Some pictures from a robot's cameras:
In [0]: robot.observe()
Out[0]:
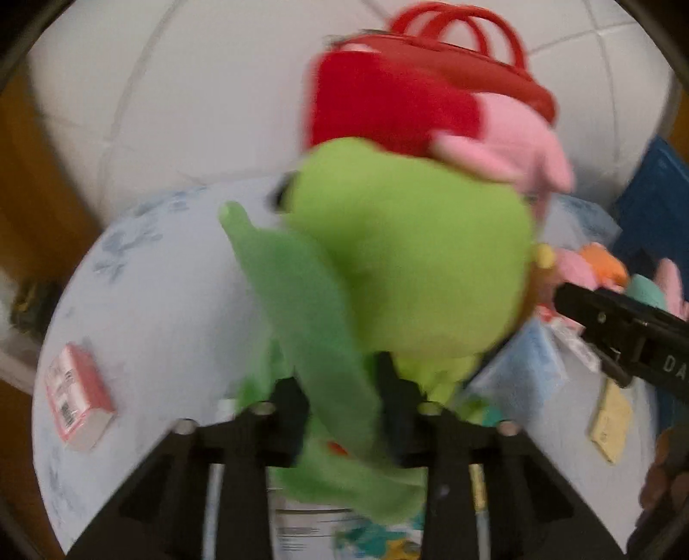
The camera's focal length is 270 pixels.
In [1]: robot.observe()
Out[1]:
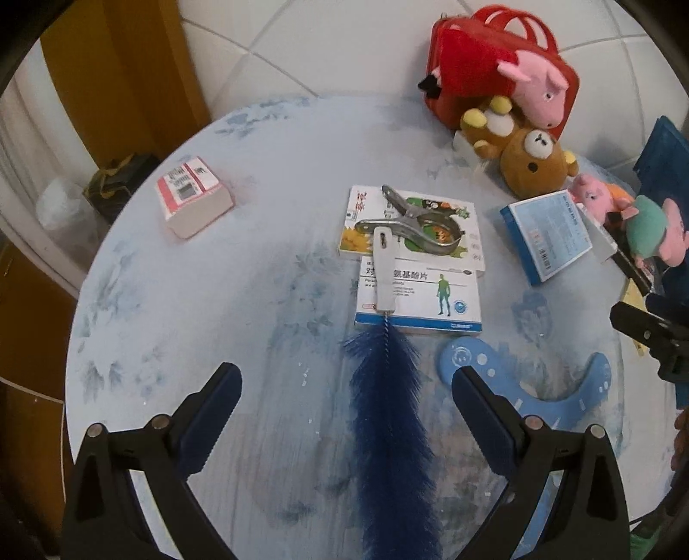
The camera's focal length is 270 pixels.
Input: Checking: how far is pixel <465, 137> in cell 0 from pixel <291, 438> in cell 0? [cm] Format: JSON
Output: {"value_cm": 16.9}
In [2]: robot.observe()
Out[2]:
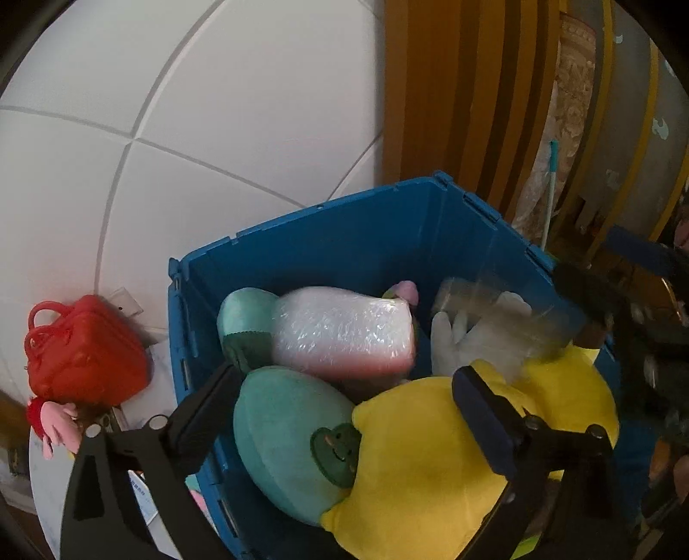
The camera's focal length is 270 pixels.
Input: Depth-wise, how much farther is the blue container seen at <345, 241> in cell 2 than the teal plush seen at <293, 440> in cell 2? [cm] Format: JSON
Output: {"value_cm": 23.2}
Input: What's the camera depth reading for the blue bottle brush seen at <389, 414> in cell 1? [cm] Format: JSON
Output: {"value_cm": 20.5}
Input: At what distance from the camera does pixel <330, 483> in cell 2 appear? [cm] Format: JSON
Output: {"value_cm": 14.0}
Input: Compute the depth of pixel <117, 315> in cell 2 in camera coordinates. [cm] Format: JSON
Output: {"value_cm": 41.9}
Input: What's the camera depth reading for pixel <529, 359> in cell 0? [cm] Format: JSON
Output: {"value_cm": 21.3}
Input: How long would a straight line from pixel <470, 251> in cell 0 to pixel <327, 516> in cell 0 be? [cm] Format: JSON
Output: {"value_cm": 22.4}
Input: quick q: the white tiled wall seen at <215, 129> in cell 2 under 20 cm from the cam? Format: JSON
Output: {"value": false}
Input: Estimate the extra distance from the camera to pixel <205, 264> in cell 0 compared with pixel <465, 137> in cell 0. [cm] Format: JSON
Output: {"value_cm": 18.5}
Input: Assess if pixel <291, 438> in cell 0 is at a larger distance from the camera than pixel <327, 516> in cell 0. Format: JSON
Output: {"value": false}
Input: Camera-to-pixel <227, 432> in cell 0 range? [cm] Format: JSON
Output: {"value_cm": 6.7}
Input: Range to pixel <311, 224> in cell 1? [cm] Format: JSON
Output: {"value_cm": 29.9}
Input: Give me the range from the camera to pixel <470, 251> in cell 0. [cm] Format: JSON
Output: {"value_cm": 9.4}
